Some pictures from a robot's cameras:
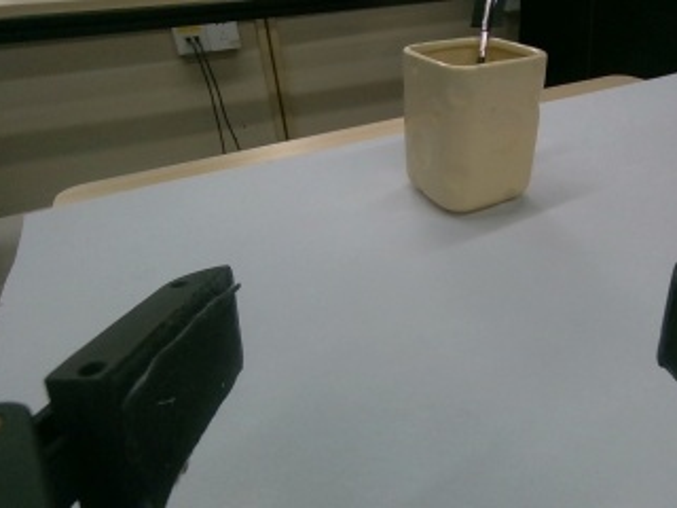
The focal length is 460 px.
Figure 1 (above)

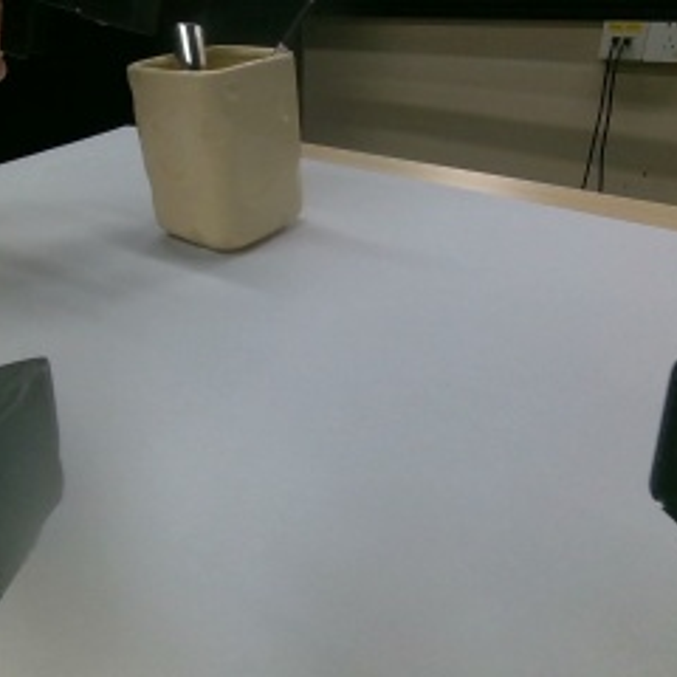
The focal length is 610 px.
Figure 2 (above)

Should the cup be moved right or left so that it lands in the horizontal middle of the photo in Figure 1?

left

